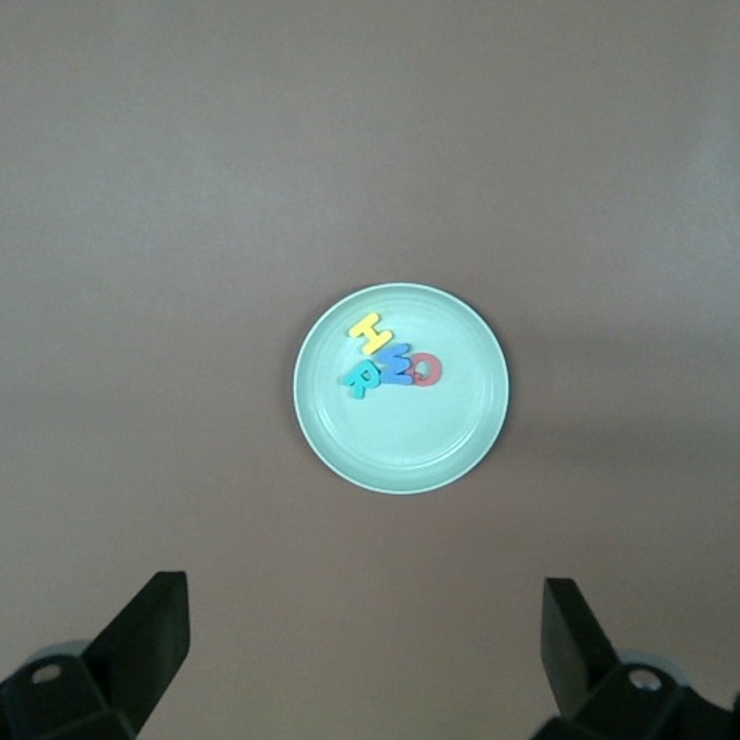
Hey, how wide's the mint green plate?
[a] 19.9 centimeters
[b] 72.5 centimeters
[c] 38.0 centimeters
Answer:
a
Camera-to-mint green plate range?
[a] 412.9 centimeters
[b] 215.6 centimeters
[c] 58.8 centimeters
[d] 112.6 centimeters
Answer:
c
